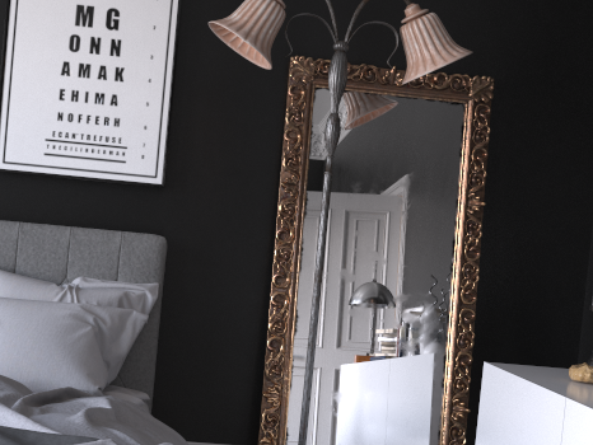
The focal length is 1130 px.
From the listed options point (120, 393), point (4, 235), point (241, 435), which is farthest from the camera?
point (241, 435)

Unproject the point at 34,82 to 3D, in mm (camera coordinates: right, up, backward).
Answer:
(-1195, 642, -5133)

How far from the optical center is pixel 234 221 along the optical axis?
533 centimetres

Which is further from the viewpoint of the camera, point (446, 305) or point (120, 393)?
point (446, 305)

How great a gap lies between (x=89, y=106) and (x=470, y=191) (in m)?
1.83

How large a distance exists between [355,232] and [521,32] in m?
1.27

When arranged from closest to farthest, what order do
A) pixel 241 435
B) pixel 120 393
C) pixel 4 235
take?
pixel 120 393 < pixel 4 235 < pixel 241 435

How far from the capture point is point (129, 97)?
5.20m

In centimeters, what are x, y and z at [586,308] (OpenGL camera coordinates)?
(141, -42, -557)

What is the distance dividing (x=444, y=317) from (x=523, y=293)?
0.46 metres

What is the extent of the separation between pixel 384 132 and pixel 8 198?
179 centimetres

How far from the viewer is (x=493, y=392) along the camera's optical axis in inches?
190

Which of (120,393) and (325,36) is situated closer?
(120,393)

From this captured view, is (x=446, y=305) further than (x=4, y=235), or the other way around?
(x=446, y=305)

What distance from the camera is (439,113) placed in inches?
214

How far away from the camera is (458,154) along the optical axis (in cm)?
544

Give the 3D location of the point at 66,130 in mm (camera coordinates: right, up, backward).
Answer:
(-1055, 423, -5157)

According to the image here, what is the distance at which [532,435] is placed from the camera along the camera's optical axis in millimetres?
4333

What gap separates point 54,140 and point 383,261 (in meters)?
1.63

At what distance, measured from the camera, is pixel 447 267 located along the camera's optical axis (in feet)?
17.7

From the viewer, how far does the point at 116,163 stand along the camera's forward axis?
5197 millimetres

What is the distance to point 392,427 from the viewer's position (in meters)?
5.29

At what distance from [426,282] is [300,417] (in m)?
1.03
